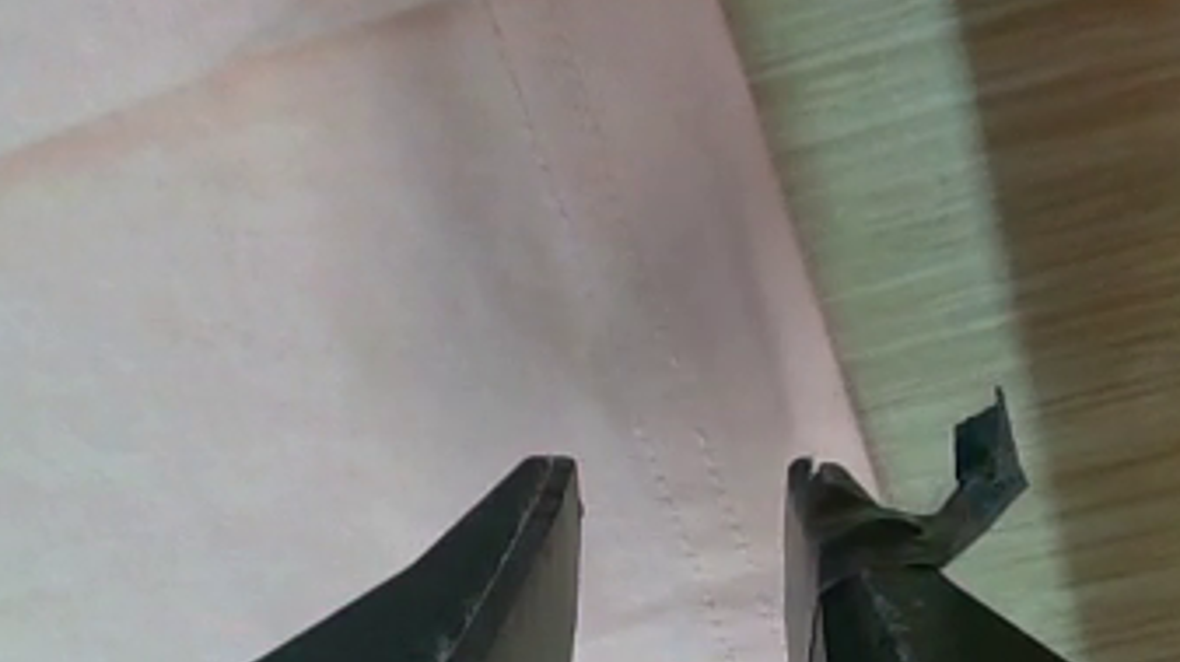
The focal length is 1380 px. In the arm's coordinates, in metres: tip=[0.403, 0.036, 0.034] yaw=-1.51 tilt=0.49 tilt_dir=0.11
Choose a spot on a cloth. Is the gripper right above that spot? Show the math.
Cloth: pixel (173, 124)
Going straight down, the gripper lands at: (684, 413)
Error right in the picture: about -0.057 m
Error up in the picture: about 0.036 m
Picture right, in the arm's axes = (cos(yaw), sin(yaw)) = (cos(-1.51), sin(-1.51)) = (0.061, -0.998)
Picture up, in the arm's axes = (-sin(yaw), cos(yaw)) = (0.998, 0.061)
Move = error right * picture right + error up * picture up = -0.057 * (0.061, -0.998) + 0.036 * (0.998, 0.061) = (0.032, 0.059) m
Goal = tip + move = (0.403, 0.036) + (0.032, 0.059) = (0.435, 0.095) m
Length of the move = sqrt(0.032^2 + 0.059^2) = 0.067 m
Lined up (within 0.02 m)? 0.067 >= 0.02, so no
